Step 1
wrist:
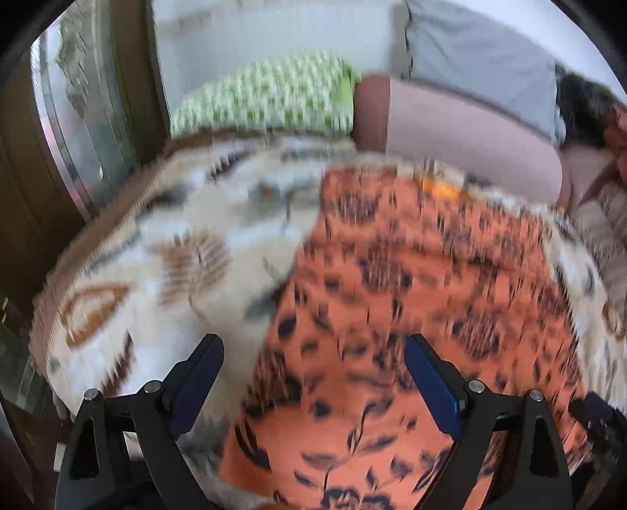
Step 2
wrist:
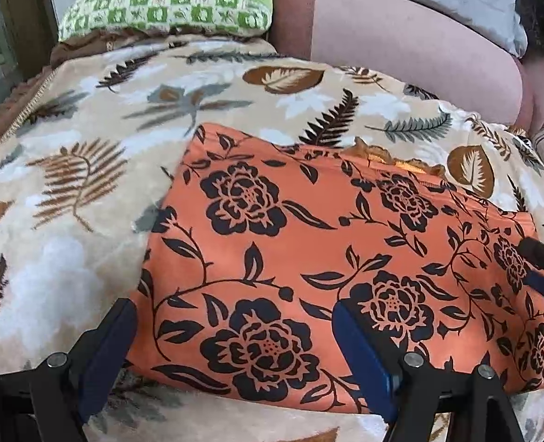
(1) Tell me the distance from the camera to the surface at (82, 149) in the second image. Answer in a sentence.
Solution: It's roughly 301 mm from the lens.
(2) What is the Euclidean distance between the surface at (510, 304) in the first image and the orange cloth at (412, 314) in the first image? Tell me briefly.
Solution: Best guess: 155 mm.
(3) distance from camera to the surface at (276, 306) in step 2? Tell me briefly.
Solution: About 195 mm from the camera.
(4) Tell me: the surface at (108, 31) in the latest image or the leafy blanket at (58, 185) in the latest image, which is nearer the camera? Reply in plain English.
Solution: The leafy blanket at (58, 185) in the latest image, it seems.
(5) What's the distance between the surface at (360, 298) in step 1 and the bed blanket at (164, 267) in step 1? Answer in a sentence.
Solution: It's about 261 mm.
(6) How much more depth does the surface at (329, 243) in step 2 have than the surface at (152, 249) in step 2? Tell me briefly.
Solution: About 35 mm.
